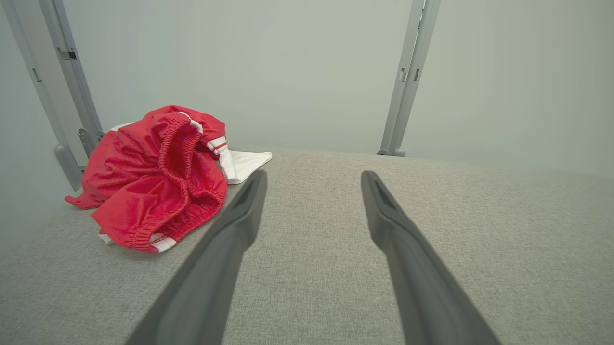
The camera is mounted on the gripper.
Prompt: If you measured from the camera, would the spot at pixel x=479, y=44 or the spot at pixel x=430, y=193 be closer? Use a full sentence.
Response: Weighing the spot at pixel x=479, y=44 against the spot at pixel x=430, y=193 for camera distance, the nearer is the spot at pixel x=430, y=193.

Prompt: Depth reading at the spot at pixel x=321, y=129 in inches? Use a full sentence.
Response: The scene depth at the spot at pixel x=321, y=129 is 30.4 inches.

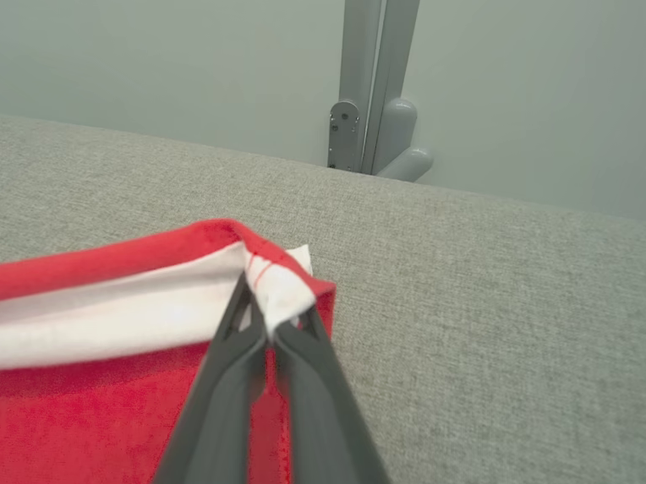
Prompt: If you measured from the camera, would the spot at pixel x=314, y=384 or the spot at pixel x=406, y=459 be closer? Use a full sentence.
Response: Weighing the spot at pixel x=314, y=384 against the spot at pixel x=406, y=459 for camera distance, the nearer is the spot at pixel x=314, y=384.

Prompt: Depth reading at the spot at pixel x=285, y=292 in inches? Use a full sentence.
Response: The scene depth at the spot at pixel x=285, y=292 is 3.6 inches.

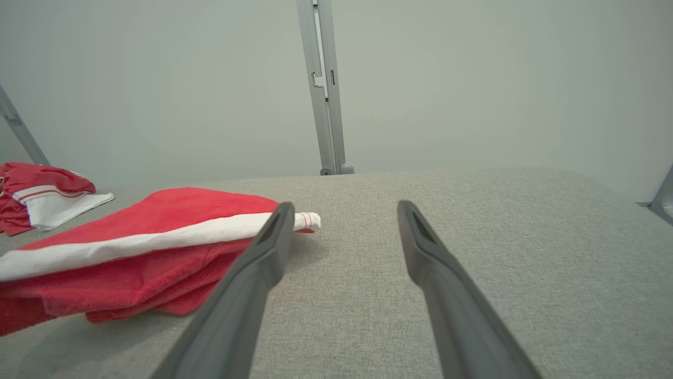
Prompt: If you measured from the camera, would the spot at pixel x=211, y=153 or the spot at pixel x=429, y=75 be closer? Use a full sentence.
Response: Weighing the spot at pixel x=211, y=153 against the spot at pixel x=429, y=75 for camera distance, the nearer is the spot at pixel x=429, y=75.

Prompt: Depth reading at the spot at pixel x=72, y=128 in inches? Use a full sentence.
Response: The scene depth at the spot at pixel x=72, y=128 is 31.1 inches.

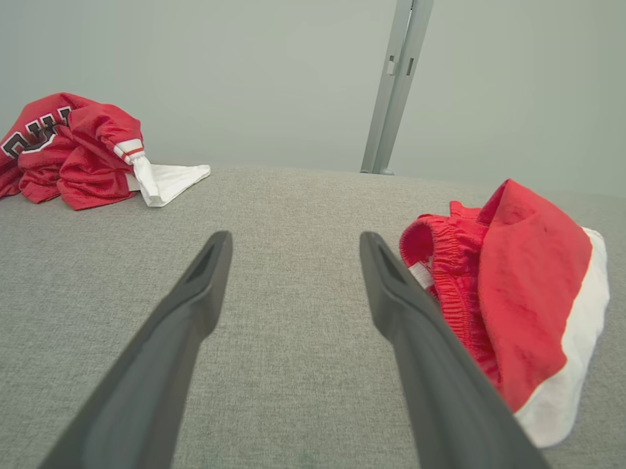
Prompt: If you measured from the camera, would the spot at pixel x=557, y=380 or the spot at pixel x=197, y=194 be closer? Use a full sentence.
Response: Weighing the spot at pixel x=557, y=380 against the spot at pixel x=197, y=194 for camera distance, the nearer is the spot at pixel x=557, y=380.

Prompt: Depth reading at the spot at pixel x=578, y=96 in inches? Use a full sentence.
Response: The scene depth at the spot at pixel x=578, y=96 is 30.1 inches.

